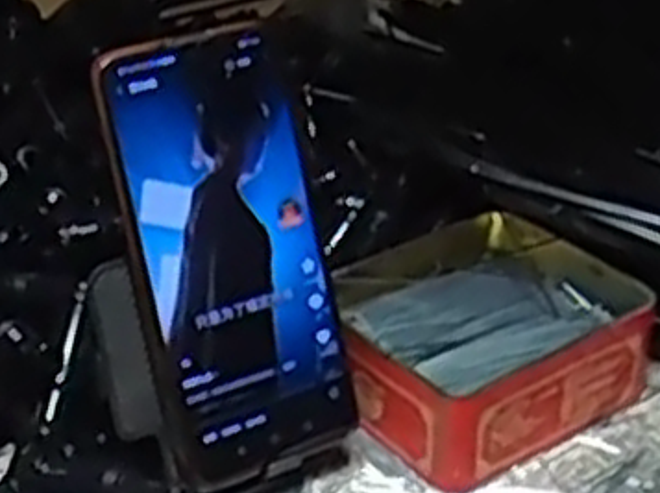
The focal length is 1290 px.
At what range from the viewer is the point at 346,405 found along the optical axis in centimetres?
51.5

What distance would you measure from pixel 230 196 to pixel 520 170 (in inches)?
6.54

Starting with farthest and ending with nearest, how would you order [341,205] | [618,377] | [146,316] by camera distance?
[341,205], [618,377], [146,316]

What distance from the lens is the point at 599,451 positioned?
0.544 metres

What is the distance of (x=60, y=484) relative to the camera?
48.8 centimetres

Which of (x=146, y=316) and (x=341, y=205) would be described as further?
(x=341, y=205)

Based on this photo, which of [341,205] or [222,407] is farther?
[341,205]

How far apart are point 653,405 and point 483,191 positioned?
0.119m

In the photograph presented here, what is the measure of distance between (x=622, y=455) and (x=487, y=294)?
0.323ft

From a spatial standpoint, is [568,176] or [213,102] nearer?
[213,102]

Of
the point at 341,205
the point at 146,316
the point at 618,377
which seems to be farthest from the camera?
the point at 341,205

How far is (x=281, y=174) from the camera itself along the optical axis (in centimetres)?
49.5

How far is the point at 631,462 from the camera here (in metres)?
0.539

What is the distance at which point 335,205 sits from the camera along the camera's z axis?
62.3 cm

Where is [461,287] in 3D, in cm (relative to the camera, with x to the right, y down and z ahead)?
(6.1, 1.9, 60.8)

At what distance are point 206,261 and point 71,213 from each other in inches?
4.32

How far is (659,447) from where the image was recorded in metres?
0.548

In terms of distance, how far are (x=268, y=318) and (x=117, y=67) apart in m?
0.112

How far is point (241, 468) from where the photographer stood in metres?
0.494

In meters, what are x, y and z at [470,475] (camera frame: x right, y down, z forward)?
(0.055, 0.091, 0.517)

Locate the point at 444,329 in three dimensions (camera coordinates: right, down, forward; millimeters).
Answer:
(50, 37, 577)

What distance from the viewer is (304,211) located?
0.502 m

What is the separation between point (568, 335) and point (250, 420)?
145mm
